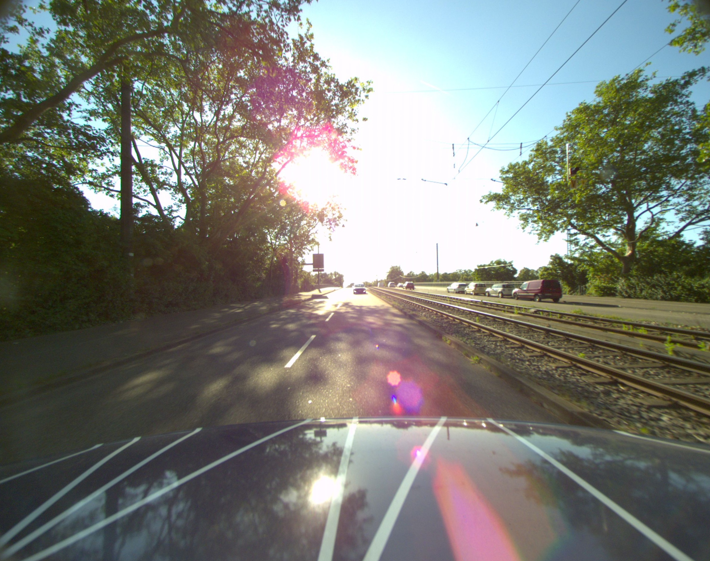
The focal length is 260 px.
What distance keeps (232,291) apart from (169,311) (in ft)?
20.0

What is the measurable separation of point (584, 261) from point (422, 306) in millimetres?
17776

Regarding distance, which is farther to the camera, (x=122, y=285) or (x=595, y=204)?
(x=595, y=204)

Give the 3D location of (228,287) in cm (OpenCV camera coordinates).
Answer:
(-892, 54, 1839)

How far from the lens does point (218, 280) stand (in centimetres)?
1869

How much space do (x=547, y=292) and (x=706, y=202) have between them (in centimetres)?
1534

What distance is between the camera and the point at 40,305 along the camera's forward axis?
24.8ft

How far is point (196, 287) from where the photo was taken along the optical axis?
1491 centimetres

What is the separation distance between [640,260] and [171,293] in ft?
100

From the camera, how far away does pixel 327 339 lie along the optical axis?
7858 millimetres

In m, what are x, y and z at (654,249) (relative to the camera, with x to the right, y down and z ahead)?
(22.03, -2.28, 19.25)

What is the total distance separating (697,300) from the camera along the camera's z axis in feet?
51.0

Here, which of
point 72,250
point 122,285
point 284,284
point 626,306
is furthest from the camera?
point 284,284

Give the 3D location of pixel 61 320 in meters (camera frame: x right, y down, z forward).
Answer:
(-9.05, 1.24, 8.03)

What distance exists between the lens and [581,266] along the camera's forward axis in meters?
23.6

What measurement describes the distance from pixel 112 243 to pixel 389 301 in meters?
15.5

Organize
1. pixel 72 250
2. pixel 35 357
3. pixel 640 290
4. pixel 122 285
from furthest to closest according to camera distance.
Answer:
pixel 640 290, pixel 122 285, pixel 72 250, pixel 35 357

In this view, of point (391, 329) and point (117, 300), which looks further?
point (117, 300)

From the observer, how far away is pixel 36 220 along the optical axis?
741 centimetres

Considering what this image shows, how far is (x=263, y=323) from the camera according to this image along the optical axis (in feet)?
38.3

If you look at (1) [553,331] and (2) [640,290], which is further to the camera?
(2) [640,290]

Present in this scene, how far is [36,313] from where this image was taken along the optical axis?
7.44 metres

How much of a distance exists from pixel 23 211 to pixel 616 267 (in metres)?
34.5
